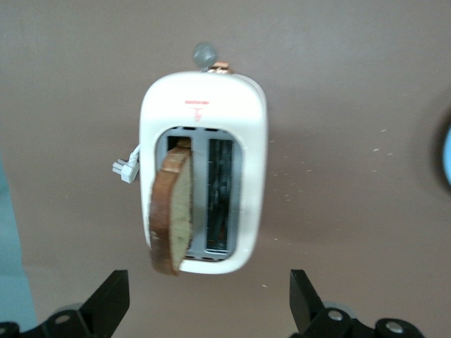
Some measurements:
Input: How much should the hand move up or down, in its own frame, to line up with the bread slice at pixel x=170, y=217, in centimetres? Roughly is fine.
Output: 2 centimetres up relative to the gripper axis.
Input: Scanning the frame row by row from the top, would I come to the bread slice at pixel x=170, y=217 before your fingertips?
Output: Yes.
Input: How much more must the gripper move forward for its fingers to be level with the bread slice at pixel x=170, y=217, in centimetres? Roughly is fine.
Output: About 5 centimetres along the axis.
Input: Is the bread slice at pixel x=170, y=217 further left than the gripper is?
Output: yes
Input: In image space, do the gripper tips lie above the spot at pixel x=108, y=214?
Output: No.
